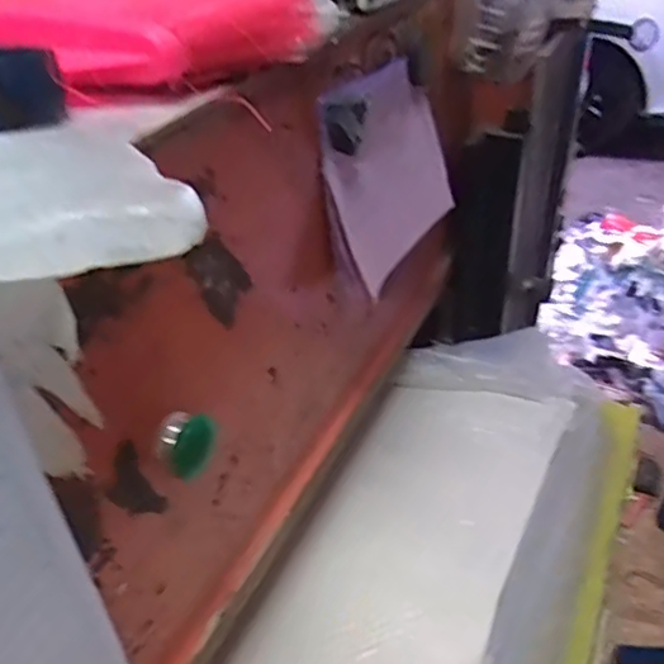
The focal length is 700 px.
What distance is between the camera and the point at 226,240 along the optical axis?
1.400 ft

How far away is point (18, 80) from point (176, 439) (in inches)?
8.02

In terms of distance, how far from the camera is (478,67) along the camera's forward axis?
2.345 ft

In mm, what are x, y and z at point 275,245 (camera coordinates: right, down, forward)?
(-38, -58, 484)

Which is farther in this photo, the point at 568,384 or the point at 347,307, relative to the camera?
the point at 568,384

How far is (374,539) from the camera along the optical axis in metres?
0.678

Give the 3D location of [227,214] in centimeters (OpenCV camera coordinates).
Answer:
(-6.1, -6.8, 42.2)

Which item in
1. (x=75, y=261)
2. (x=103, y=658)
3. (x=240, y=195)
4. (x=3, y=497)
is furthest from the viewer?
(x=240, y=195)

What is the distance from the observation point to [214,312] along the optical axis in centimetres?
42.6

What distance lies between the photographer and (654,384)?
87.35 inches

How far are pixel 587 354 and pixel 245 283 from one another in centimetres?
214.6

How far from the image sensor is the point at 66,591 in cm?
33.2

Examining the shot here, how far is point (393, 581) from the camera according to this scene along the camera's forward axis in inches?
24.79

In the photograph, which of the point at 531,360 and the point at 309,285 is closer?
the point at 309,285

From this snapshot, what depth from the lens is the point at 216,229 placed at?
414mm

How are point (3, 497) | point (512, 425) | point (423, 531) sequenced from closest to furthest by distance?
1. point (3, 497)
2. point (423, 531)
3. point (512, 425)

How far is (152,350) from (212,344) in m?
0.057

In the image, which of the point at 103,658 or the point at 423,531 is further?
the point at 423,531

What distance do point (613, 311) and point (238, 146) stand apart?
2.382 meters

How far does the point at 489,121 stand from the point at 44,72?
0.674m

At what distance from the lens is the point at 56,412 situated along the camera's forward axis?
0.320 m

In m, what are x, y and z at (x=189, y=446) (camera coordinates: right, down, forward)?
(-0.081, 0.066, 0.402)
